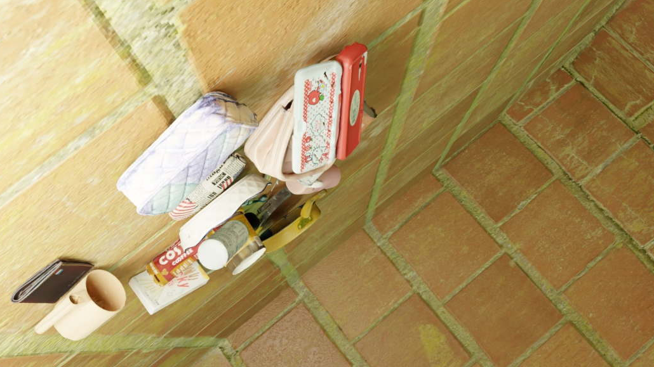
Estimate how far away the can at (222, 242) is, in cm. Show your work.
Endpoints: (201, 264), (246, 226)
True span: about 11.3 cm
Apparent span = sqrt((246 - 201)^2 + (264 - 226)^2) = 59 px
Focal length: about 580 px
Depth = focal length * true span / apparent span = 580 * 11.3 / 59 = 111.1 cm
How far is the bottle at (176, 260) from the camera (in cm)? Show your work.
Endpoints: (153, 280), (200, 244)
True span: about 12.1 cm
Apparent span = sqrt((200 - 153)^2 + (280 - 244)^2) = 59 px
Depth = focal length * true span / apparent span = 580 * 12.1 / 59 = 118.9 cm
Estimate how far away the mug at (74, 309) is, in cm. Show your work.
Endpoints: (39, 334), (108, 271)
True span: about 16.0 cm
Apparent span = sqrt((108 - 39)^2 + (334 - 271)^2) = 93 px
Depth = focal length * true span / apparent span = 580 * 16.0 / 93 = 99.8 cm
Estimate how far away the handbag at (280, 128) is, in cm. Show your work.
Endpoints: (272, 105), (313, 181)
True span: about 15.0 cm
Apparent span = sqrt((313 - 272)^2 + (181 - 105)^2) = 86 px
Depth = focal length * true span / apparent span = 580 * 15.0 / 86 = 101.2 cm
